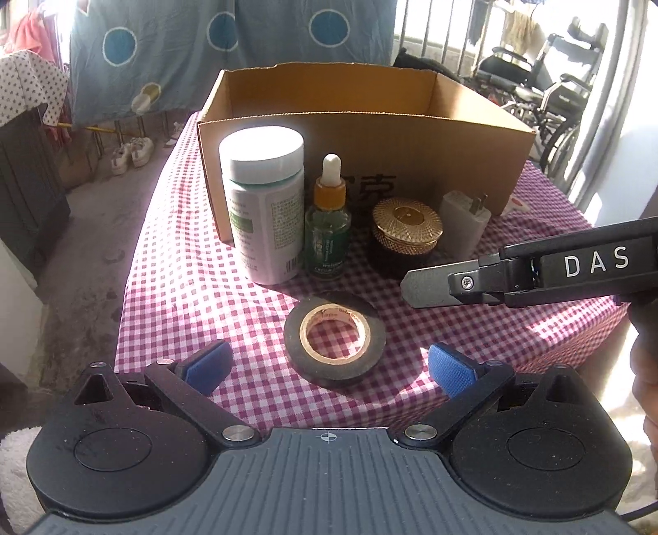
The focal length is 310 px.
Give me the depth of pixel (434, 316). (Unit: cm) Number only. -> 22.2
How far is pixel (287, 90) from me, looking through this camera, in cm? Number only. -> 32.7
What depth does the camera see pixel (84, 164) at, in cm? Number only. -> 104.0
Which is farther out, pixel (232, 178) or pixel (356, 318)? -> pixel (356, 318)
